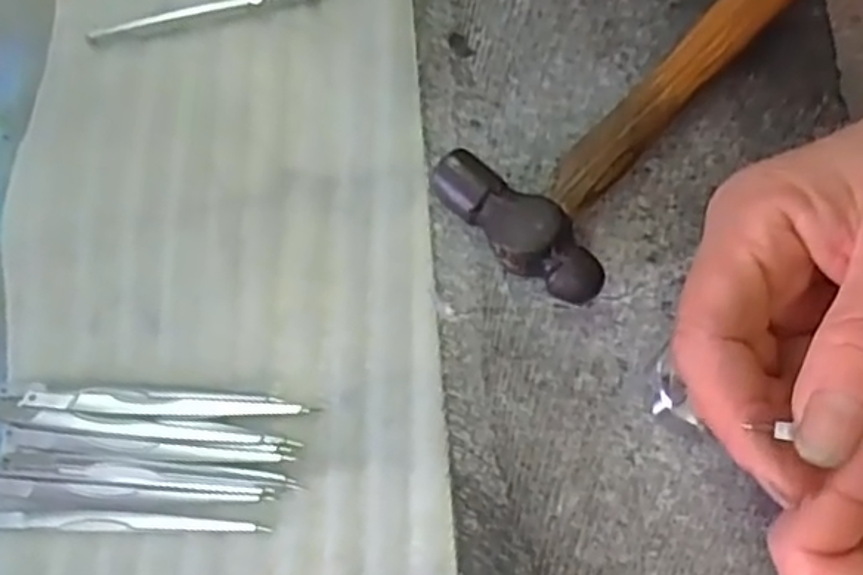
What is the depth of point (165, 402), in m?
0.327
